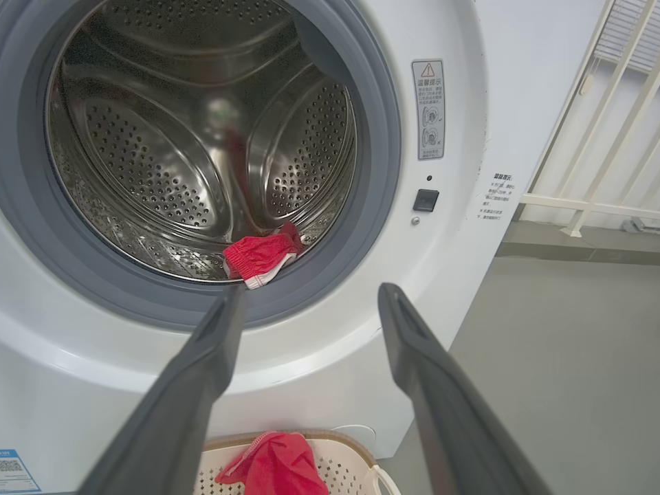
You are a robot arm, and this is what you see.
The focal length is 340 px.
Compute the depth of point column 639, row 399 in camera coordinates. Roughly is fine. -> About 84 cm
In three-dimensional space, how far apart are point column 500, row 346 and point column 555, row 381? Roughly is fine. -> About 15 cm
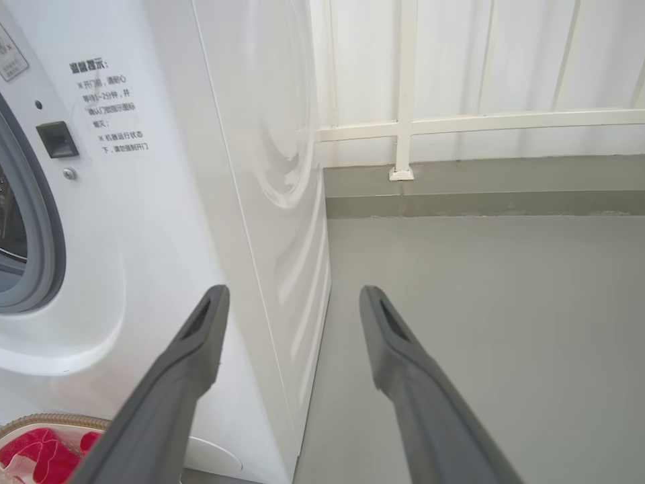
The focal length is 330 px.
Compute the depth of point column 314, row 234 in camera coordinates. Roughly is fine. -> About 58 cm
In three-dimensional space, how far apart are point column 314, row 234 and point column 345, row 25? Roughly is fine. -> About 82 cm
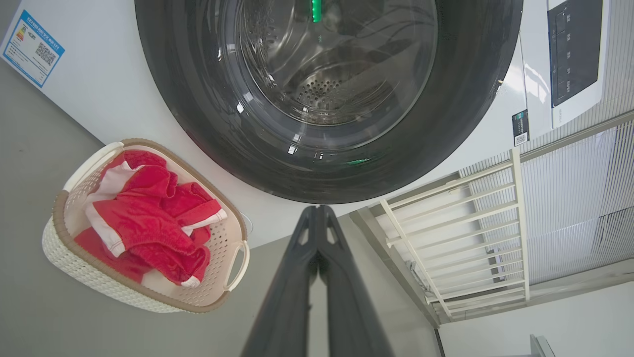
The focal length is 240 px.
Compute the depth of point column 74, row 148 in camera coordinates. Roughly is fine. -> About 43 cm
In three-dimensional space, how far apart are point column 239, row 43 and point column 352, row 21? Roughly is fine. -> About 17 cm
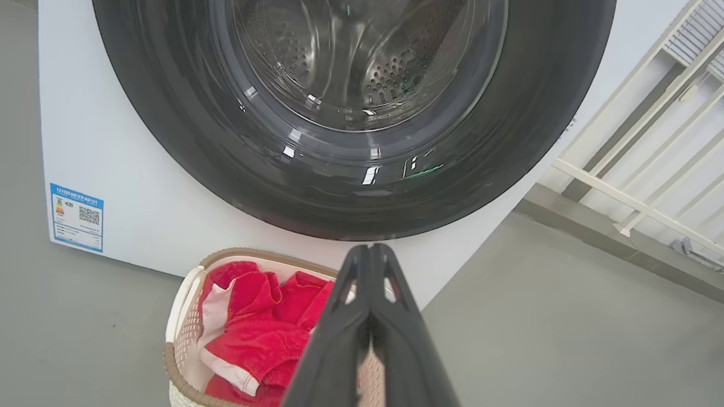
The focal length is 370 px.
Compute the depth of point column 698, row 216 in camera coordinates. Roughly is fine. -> About 178 cm
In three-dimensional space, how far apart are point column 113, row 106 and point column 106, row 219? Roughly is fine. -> About 18 cm
